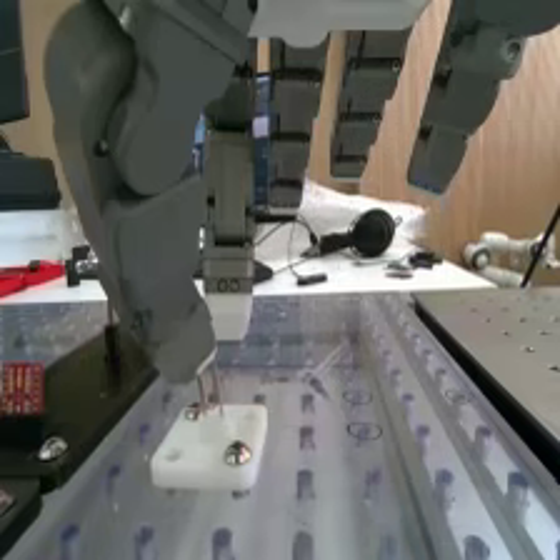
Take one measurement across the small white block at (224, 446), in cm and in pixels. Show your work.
Real size ≈ 4.0 cm
Endpoints: (161, 444), (261, 448)
Size in pixels = √((261 − 161)² + (448 − 444)²) = 100 px
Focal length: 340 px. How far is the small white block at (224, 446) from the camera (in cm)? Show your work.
Depth = focal length × real size / size in pixels = 340 × 4.0 / 100 = 13.6 cm
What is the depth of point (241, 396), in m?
0.181
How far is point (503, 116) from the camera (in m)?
2.477
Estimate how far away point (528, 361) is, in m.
0.200
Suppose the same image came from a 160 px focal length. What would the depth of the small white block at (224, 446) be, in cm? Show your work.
Depth = focal length × real size / size in pixels = 160 × 4.0 / 100 = 6.4 cm
